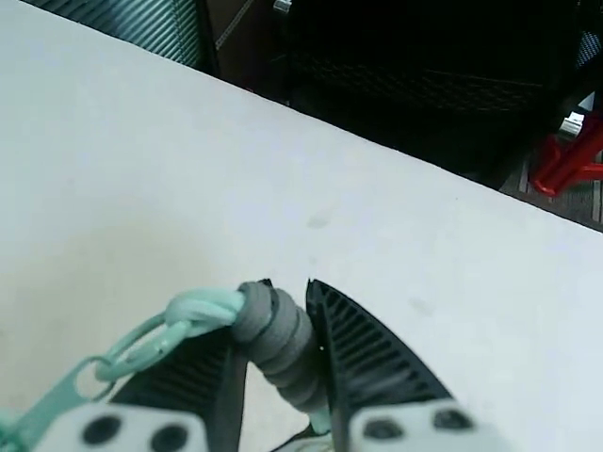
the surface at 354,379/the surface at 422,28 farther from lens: The surface at 422,28
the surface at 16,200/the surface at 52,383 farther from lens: The surface at 16,200
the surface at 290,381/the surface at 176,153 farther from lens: The surface at 176,153
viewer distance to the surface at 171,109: 42.0 centimetres
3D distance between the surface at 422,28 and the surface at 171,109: 35.1 centimetres
